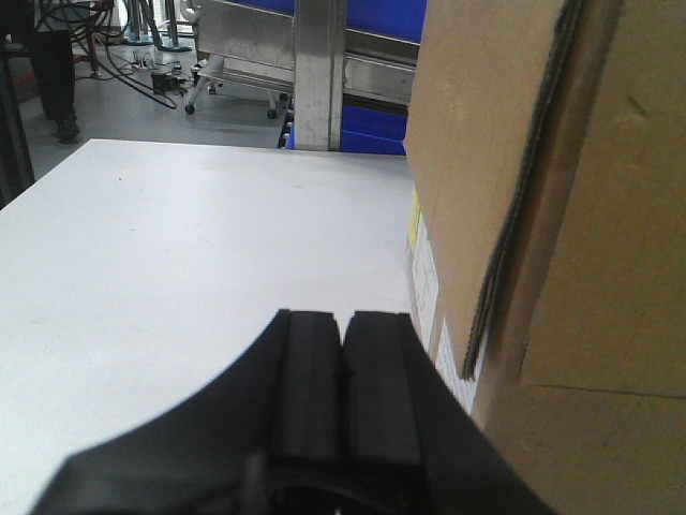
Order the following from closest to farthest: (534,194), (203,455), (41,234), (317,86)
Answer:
(203,455) → (534,194) → (41,234) → (317,86)

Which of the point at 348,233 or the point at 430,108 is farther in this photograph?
the point at 348,233

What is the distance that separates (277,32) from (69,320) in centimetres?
44.3

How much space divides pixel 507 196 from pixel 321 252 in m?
0.340

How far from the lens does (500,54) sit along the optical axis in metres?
0.180

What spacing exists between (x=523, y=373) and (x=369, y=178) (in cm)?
49.1

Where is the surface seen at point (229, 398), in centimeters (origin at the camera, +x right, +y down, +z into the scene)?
(-1.5, 2.4, 7.7)

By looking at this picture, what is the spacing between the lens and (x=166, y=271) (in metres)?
0.441

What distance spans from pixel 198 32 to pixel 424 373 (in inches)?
26.17

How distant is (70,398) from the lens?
316 mm

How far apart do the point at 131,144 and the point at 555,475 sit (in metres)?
0.658

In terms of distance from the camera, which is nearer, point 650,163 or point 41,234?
point 650,163

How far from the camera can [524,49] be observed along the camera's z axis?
152mm

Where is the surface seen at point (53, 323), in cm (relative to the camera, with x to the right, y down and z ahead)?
(-19.8, 6.5, 37.9)

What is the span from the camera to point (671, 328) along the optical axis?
0.486ft

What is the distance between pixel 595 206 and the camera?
0.438ft

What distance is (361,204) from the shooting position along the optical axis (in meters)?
0.574

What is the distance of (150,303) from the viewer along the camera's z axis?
0.403 meters

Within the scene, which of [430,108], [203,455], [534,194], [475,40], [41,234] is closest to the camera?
[203,455]

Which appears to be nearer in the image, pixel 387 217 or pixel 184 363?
pixel 184 363

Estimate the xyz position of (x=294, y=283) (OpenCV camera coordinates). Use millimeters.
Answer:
(-30, 42, 437)

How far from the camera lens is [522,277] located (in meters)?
0.149

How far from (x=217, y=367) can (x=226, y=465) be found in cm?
29.9
